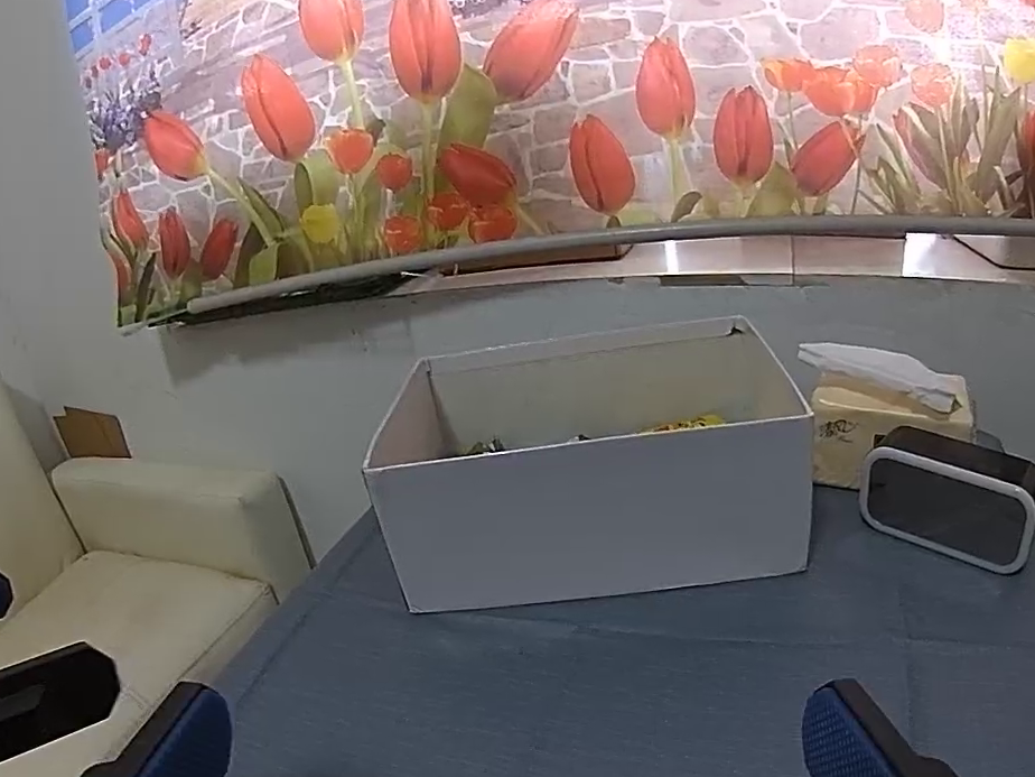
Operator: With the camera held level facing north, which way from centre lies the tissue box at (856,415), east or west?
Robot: East
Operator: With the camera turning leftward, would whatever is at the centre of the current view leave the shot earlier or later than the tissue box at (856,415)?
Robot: Later
